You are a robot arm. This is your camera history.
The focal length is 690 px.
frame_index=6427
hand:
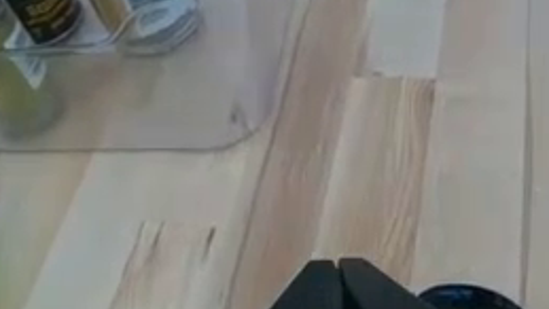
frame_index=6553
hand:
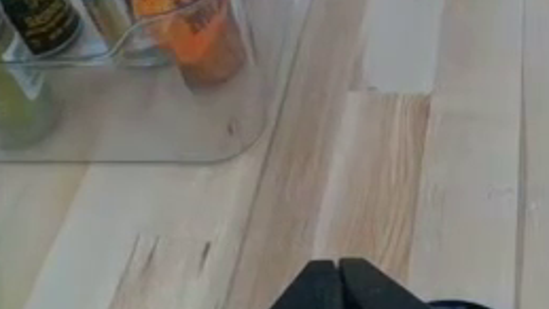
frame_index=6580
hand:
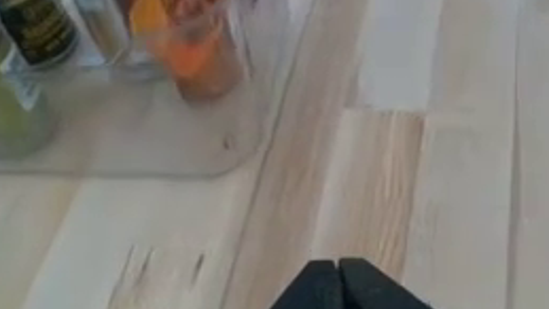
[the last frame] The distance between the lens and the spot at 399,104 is 14.3 in.
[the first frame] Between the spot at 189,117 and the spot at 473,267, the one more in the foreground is the spot at 473,267.
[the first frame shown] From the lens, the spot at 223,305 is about 11.8 in away.
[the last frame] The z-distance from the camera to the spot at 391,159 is 13.4 in.
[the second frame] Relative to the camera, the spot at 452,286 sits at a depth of 11.3 in.
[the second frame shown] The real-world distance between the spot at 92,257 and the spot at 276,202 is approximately 3.7 in.
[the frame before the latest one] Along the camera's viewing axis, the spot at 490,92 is 13.6 in out.
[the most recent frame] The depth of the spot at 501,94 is 13.9 in.
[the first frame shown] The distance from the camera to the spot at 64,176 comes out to 14.4 in.
